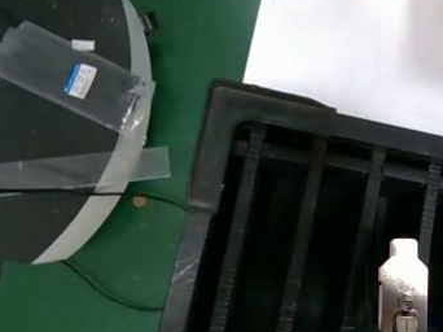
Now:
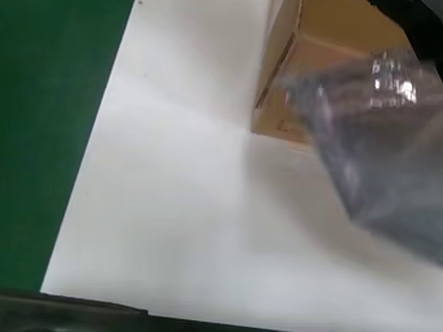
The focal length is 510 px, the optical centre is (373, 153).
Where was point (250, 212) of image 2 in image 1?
[414, 39]
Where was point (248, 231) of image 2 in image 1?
[411, 57]
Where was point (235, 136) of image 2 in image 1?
out of view
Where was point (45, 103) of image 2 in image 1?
out of view
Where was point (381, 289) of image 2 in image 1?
out of view
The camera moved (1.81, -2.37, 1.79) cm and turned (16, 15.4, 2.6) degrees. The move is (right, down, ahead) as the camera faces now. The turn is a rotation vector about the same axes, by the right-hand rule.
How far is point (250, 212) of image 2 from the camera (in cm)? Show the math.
Same point in image 1: (414, 39)
Lens distortion: small
Without the rotation = (414, 39) rotated by (-16, -15.4, -2.6) degrees = (273, 185)
Disparity in y = 185 - 212 = -27 px
Pixels from centre = 185 - 153 = 32 px
Depth = (focal length * move down - pixels from centre * move ahead) / disparity = (510 * (-2.37) - 32 * 1.79) / (-27) = (-1208.7 - 57.28) / (-27) = -1265.98 / (-27) = 46.9 cm
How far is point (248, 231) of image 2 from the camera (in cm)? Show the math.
Same point in image 1: (411, 57)
Lens distortion: small
Without the rotation = (411, 57) rotated by (-16, -15.4, -2.6) degrees = (271, 203)
Disparity in y = 203 - 231 = -28 px
Pixels from centre = 203 - 153 = 50 px
Depth = (focal length * move down - pixels from centre * move ahead) / disparity = (510 * (-2.37) - 50 * 1.79) / (-28) = (-1208.7 - 89.5) / (-28) = -1298.2 / (-28) = 46.4 cm
